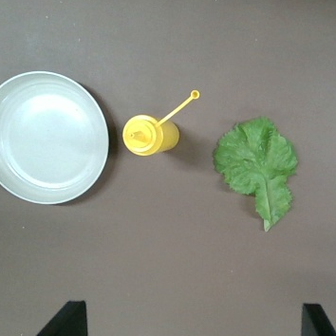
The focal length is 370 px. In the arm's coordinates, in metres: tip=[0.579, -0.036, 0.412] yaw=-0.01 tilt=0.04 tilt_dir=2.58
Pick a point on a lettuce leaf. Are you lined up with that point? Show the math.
Lettuce leaf: at (257, 162)
Going straight down, the gripper lands at: (220, 191)
Offset right in the image ≈ 0.056 m
Offset up in the image ≈ 0.045 m
Image right, in the arm's axes = (cos(yaw), sin(yaw)) = (cos(-0.01), sin(-0.01)) = (1.000, -0.010)
Image up, in the arm's axes = (-sin(yaw), cos(yaw)) = (0.010, 1.000)
Move = offset right × image right + offset up × image up = 0.056 × (1.000, -0.010) + 0.045 × (0.010, 1.000) = (0.056, 0.044) m
New position = tip + move = (0.579, -0.036) + (0.056, 0.044) = (0.635, 0.008) m
Distance to move = √(0.056² + 0.044²) = 0.071 m
Lined up (within 0.02 m)? 0.071 ≥ 0.02, so no
